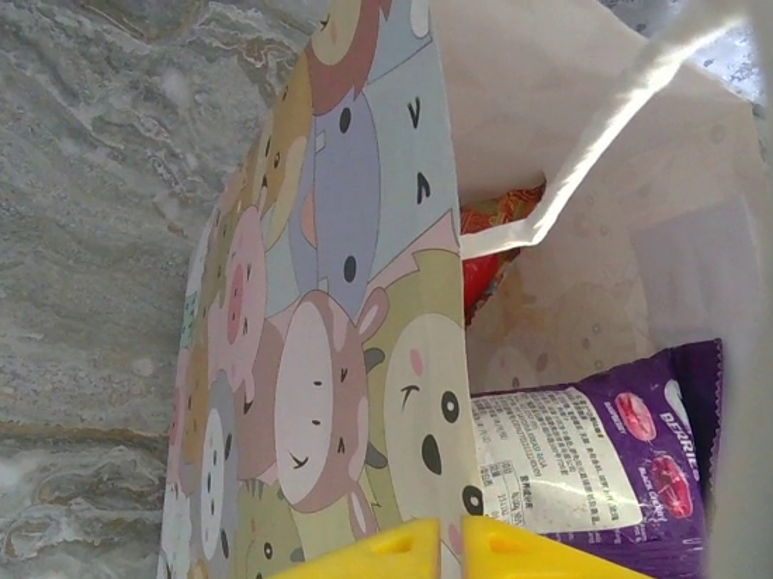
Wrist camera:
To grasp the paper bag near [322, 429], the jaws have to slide left.
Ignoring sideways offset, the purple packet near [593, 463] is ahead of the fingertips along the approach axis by 5 centimeters.
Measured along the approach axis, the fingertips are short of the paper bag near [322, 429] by 4 centimeters.
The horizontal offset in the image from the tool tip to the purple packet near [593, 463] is 4 centimeters right.
